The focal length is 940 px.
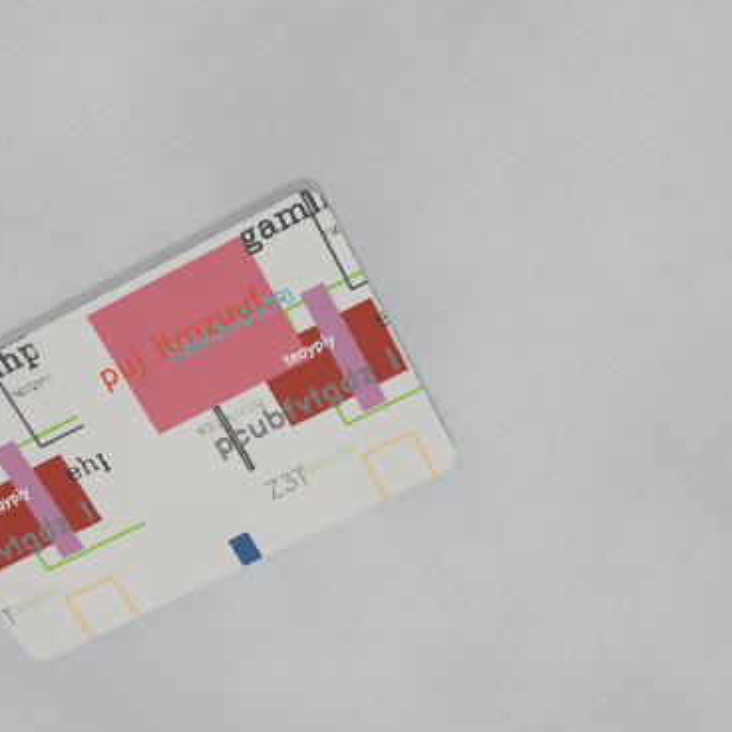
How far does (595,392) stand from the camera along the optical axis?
0.531 ft

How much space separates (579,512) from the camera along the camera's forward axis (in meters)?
0.169

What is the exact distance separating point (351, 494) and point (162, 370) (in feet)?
0.127

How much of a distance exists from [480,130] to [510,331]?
0.033 m

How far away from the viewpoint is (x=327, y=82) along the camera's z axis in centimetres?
14.3

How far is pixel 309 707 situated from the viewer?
179 mm

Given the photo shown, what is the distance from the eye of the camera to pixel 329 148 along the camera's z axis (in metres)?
0.147

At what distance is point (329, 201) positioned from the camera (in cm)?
14.9

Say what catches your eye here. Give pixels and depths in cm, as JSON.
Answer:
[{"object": "card", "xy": [170, 430], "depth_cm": 15.9}]

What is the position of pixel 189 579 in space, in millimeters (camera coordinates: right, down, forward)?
(-31, 38, 168)

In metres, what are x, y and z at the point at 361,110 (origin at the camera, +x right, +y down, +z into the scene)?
(-0.001, -0.040, 0.145)

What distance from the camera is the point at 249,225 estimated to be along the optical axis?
0.488ft

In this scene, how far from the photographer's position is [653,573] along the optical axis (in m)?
0.173
